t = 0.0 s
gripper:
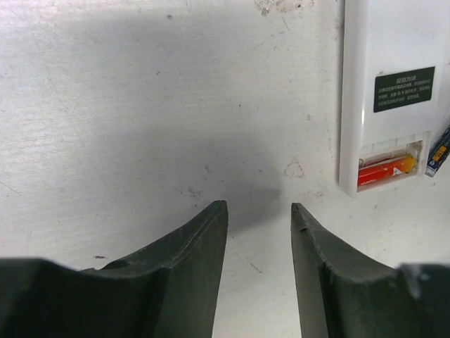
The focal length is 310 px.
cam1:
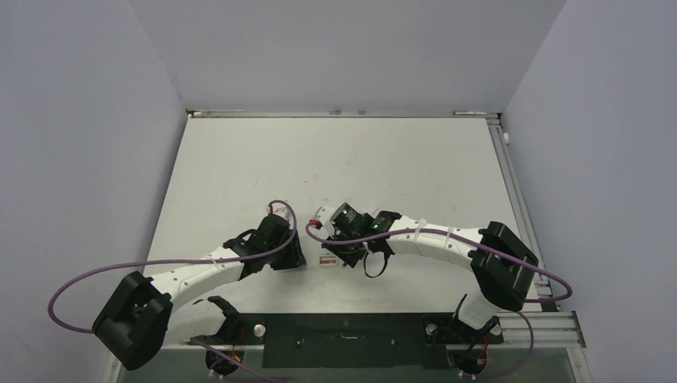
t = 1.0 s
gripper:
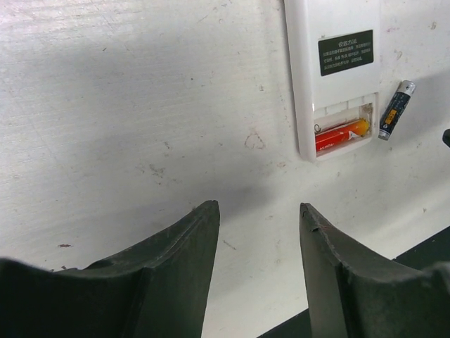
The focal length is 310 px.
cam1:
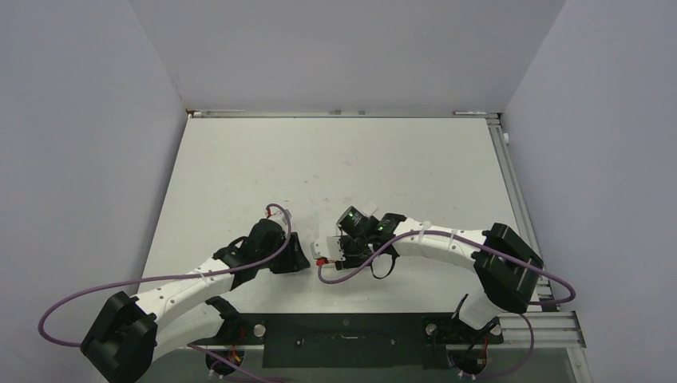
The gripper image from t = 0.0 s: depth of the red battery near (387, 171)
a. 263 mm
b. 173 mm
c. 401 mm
b
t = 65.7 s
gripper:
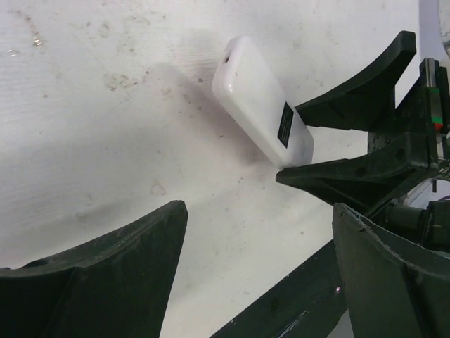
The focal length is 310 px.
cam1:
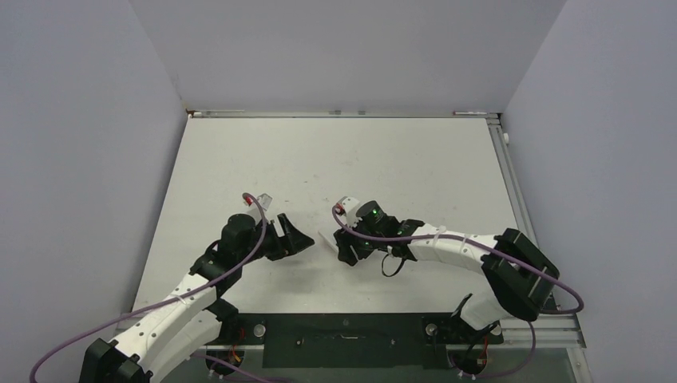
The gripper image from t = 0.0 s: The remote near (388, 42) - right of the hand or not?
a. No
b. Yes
b
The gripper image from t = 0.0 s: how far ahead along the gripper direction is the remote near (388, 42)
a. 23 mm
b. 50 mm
b
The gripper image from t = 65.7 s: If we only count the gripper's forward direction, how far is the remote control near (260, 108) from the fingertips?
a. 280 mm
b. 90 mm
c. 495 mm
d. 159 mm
b
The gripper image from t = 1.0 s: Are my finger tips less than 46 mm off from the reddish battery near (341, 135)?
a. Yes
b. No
b
